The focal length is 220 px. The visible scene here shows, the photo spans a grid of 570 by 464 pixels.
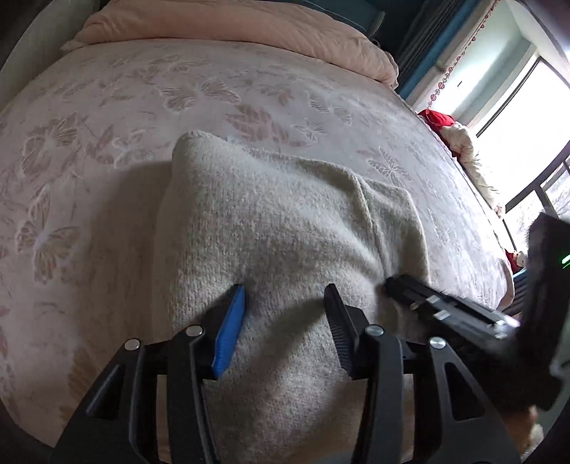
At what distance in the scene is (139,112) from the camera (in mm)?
226

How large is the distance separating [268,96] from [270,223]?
1.116ft

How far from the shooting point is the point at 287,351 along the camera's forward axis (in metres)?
0.108

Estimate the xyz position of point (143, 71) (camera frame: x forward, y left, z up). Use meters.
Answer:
(0.291, 0.294, 0.334)

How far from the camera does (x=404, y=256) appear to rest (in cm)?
17.9

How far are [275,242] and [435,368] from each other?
0.351ft

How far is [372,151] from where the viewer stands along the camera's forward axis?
386 millimetres

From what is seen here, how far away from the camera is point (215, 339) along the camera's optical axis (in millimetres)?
70

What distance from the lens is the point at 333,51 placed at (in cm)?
82.9

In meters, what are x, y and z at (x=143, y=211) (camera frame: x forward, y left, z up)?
(0.165, 0.125, 0.018)

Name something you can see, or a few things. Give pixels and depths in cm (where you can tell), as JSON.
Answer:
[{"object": "window", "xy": [534, 106]}, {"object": "pink flowered bedspread", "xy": [106, 118]}, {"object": "rolled pink duvet", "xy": [232, 32]}, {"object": "cream knitted sweater", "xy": [285, 232], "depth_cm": 13.6}]

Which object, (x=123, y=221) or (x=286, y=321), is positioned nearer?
(x=286, y=321)

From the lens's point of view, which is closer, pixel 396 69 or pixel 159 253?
pixel 159 253

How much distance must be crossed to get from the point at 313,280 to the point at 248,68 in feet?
1.757

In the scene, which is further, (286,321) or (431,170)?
(431,170)

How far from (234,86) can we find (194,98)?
4.02 inches

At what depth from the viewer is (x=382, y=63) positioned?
1.002m

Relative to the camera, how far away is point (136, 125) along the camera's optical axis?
0.212 meters
